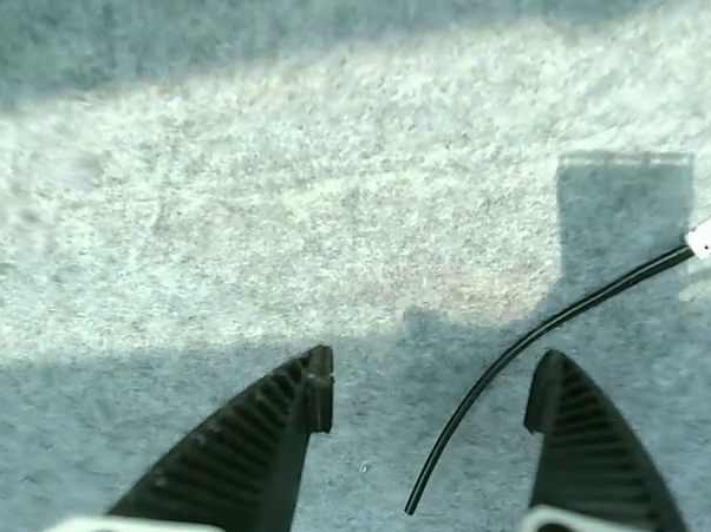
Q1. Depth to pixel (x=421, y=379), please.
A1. Around 19.1 cm.

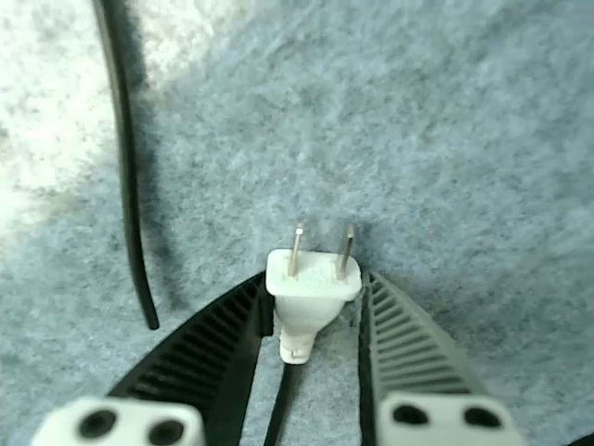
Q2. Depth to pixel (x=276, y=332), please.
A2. Around 13.4 cm.

